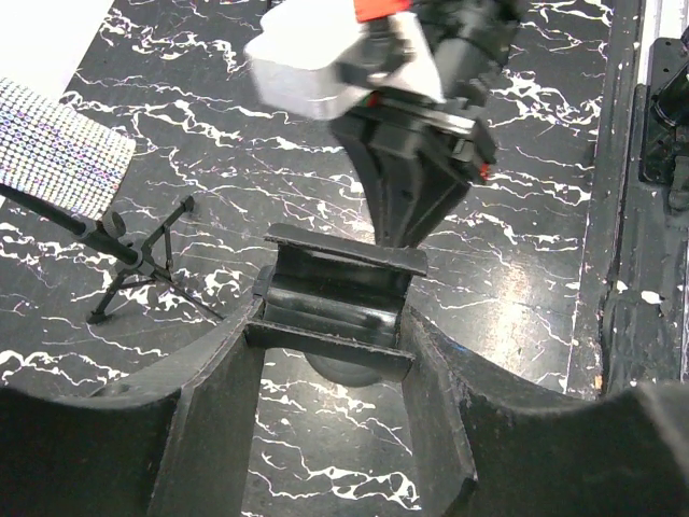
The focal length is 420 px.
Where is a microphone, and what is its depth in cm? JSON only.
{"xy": [66, 161], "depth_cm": 16.4}
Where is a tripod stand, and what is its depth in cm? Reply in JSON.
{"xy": [101, 236], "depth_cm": 34.4}
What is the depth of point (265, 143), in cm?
52.9
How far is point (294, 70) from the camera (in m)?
0.152
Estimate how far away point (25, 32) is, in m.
0.532
